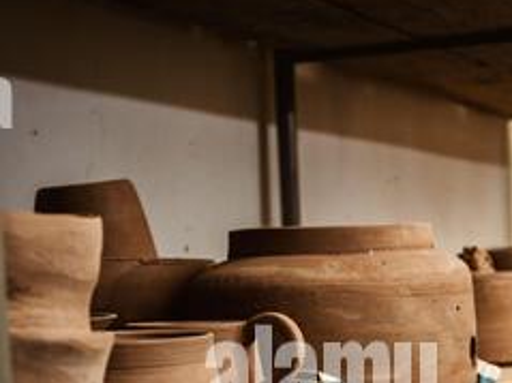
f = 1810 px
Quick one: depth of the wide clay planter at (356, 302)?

It's 1978 millimetres away.

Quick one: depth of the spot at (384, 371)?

It's 1992 millimetres away.

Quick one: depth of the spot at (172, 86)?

It's 2451 millimetres away.

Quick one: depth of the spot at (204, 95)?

It's 2534 millimetres away.

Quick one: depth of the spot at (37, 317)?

It's 1474 millimetres away.

